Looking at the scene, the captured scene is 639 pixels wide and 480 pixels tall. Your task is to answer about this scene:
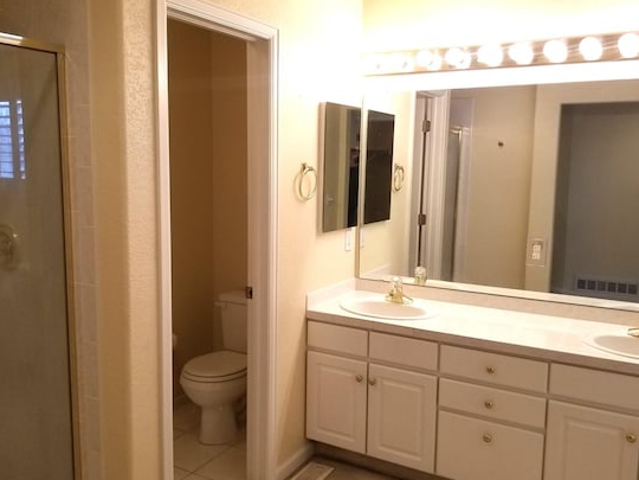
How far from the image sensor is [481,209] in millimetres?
3051

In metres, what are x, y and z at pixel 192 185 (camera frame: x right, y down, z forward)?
(-0.79, -0.34, 3.59)

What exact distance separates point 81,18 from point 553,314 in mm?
2426

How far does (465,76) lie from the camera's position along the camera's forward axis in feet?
9.84

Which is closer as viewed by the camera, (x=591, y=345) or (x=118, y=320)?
(x=118, y=320)

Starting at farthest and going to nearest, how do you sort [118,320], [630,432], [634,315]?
[634,315] > [630,432] > [118,320]

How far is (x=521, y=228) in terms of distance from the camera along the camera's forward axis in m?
2.96

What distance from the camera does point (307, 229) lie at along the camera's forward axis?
2859mm

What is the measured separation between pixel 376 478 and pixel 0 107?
7.62 feet

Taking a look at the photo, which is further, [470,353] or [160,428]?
[470,353]

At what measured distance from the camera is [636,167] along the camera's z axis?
2.70 metres

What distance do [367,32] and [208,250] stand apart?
5.38 ft

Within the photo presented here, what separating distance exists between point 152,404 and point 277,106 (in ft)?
4.33

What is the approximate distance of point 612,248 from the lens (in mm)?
2760

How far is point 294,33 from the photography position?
2.62 meters

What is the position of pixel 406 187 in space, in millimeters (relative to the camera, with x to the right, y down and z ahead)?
(485, -291, 3296)

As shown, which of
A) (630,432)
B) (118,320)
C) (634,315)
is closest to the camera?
(118,320)

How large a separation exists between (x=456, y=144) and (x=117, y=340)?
1990 mm

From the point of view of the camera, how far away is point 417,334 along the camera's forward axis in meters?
2.68

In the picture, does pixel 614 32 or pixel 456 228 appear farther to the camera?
pixel 456 228

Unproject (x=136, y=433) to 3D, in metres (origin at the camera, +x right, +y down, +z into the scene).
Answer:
(-0.63, 0.67, 2.00)

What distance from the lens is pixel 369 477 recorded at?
2912 millimetres

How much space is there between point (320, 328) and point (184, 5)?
162 cm
